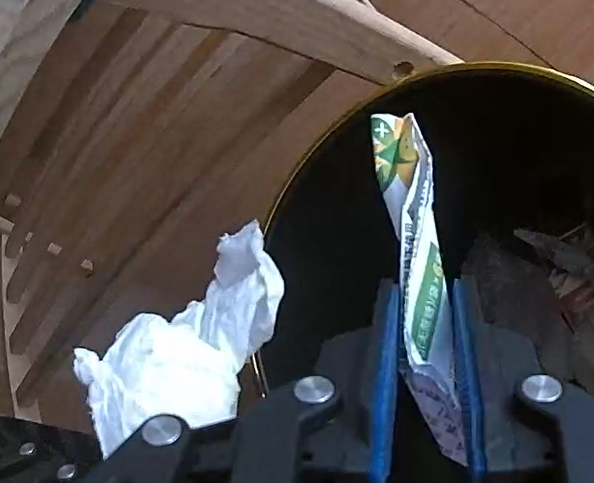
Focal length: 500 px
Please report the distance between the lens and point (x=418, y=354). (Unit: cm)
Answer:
11.1 centimeters.
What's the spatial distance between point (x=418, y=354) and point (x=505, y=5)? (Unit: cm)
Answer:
60.5 centimeters.
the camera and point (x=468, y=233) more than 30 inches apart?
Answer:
No.
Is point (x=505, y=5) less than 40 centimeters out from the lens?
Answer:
No.
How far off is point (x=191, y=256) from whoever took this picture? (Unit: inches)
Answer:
30.7 inches.
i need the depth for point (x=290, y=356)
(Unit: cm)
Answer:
32.6 centimeters.
